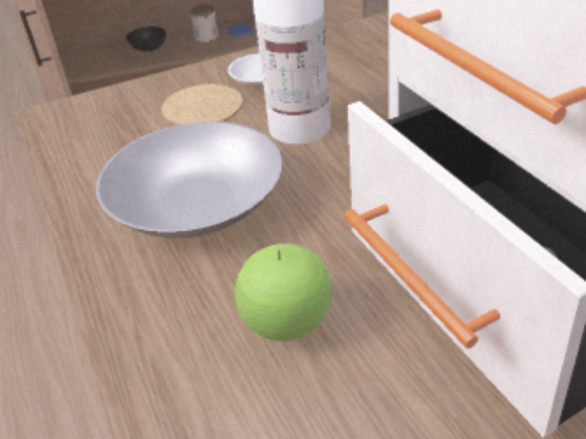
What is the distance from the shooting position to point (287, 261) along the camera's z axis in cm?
52.3

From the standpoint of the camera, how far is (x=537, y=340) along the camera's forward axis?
1.352ft

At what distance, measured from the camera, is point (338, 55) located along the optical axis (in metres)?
0.94

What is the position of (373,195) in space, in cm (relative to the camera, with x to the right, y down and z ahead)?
(6.9, -2.1, 55.4)

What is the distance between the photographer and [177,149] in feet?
2.45

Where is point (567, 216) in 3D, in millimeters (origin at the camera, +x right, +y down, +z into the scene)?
(250, -3, 577)

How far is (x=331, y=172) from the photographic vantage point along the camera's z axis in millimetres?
728

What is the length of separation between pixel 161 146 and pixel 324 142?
0.613 feet

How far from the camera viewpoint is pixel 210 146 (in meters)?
0.75

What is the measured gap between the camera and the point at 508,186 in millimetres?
640

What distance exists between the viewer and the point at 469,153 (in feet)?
2.06

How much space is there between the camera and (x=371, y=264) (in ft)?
2.01

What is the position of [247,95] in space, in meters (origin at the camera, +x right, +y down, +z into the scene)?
(-0.060, -0.167, 0.874)
